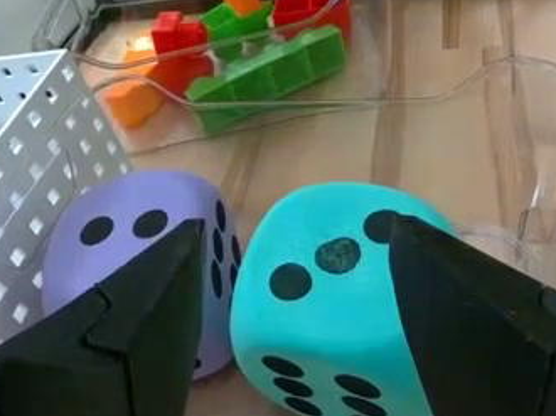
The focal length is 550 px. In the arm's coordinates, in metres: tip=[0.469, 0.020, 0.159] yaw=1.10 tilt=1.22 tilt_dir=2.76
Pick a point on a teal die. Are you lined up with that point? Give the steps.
Teal die: pixel (341, 298)
Spot straight below the gripper: below the picture
Offset right in the picture ≈ 0.001 m
Offset up in the picture ≈ 0.043 m
Picture right, in the arm's axes = (cos(yaw), sin(yaw)) = (cos(1.10), sin(1.10)) = (0.454, 0.891)
Picture up, in the arm's axes = (-sin(yaw), cos(yaw)) = (-0.891, 0.454)
Move = offset right × picture right + offset up × picture up = 0.001 × (0.454, 0.891) + 0.043 × (-0.891, 0.454) = (-0.038, 0.020) m
Target = tip + move = (0.469, 0.020) + (-0.038, 0.020) = (0.431, 0.040) m
Length of the move = √((-0.038)² + 0.020²) = 0.043 m
Lined up (within 0.02 m)? 0.043 ≥ 0.02, so no
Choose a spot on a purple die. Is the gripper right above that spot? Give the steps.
Purple die: pixel (122, 209)
Spot straight below the gripper: below the picture
Offset right in the picture ≈ -0.097 m
Offset up in the picture ≈ 0.108 m
Picture right, in the arm's axes = (cos(yaw), sin(yaw)) = (cos(1.10), sin(1.10)) = (0.454, 0.891)
Picture up, in the arm's axes = (-sin(yaw), cos(yaw)) = (-0.891, 0.454)
Move = offset right × picture right + offset up × picture up = -0.097 × (0.454, 0.891) + 0.108 × (-0.891, 0.454) = (-0.140, -0.037) m
Target = tip + move = (0.469, 0.020) + (-0.140, -0.037) = (0.329, -0.017) m
Length of the move = √((-0.140)² + (-0.037)²) = 0.145 m
Lined up (within 0.02 m)? 0.145 ≥ 0.02, so no
